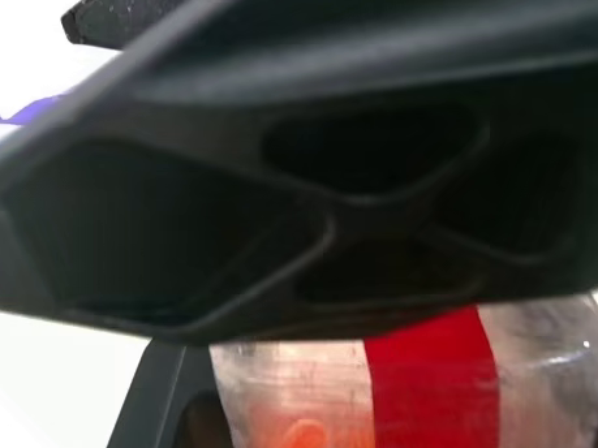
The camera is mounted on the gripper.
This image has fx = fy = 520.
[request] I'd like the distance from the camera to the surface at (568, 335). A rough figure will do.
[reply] 6 centimeters
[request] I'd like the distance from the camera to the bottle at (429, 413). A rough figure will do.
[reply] 6 centimeters
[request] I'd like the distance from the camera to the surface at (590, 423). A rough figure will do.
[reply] 6 centimeters
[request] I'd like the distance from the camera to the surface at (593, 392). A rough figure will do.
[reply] 6 centimeters
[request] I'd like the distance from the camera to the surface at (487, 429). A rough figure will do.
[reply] 6 centimeters
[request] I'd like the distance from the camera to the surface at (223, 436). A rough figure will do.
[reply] 6 centimeters
